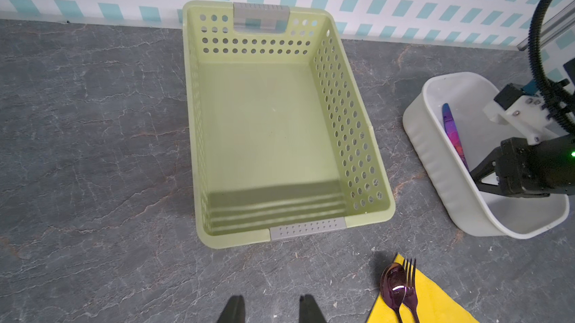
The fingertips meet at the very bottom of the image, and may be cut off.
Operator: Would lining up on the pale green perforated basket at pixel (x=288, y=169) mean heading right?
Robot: yes
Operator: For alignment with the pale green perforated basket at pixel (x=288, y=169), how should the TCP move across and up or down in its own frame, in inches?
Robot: You'd move 1 in right and 2 in down.
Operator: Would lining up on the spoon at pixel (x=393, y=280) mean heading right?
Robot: yes
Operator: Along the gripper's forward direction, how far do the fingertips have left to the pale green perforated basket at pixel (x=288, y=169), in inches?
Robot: 9 in along the approach axis.
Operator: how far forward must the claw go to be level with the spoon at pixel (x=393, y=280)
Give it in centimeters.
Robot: About 14 cm, forward only.
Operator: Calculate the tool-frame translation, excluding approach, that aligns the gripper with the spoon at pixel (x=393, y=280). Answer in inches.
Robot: Shift 6 in right and 6 in down.
